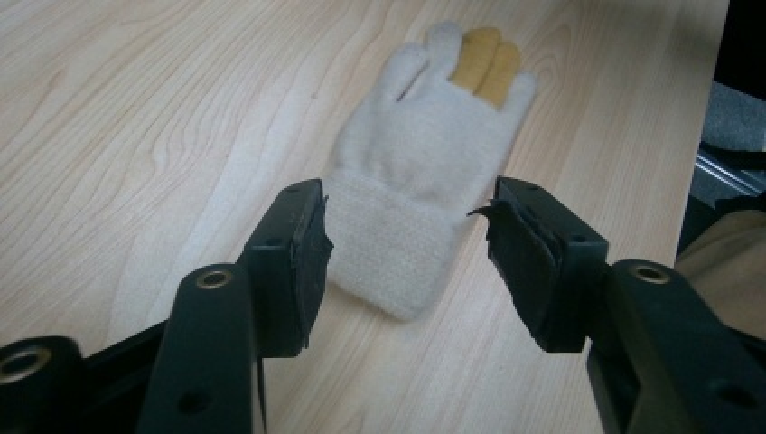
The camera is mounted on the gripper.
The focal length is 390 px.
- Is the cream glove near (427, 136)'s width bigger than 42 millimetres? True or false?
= True.
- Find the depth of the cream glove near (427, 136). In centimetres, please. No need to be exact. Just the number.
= 20
